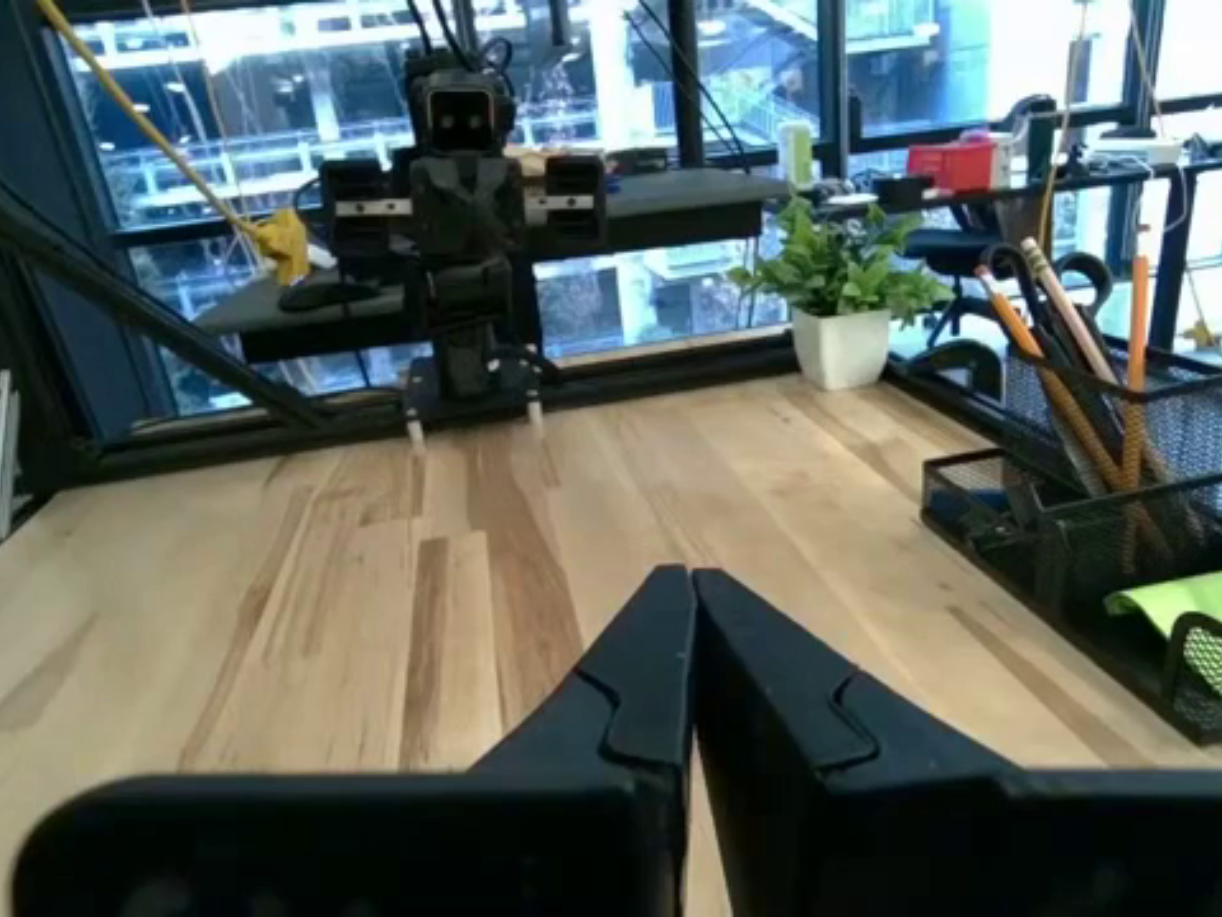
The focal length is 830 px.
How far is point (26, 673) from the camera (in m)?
0.441
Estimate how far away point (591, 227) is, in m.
0.605
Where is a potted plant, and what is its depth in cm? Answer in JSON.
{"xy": [838, 278], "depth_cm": 67.4}
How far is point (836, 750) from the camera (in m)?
0.061
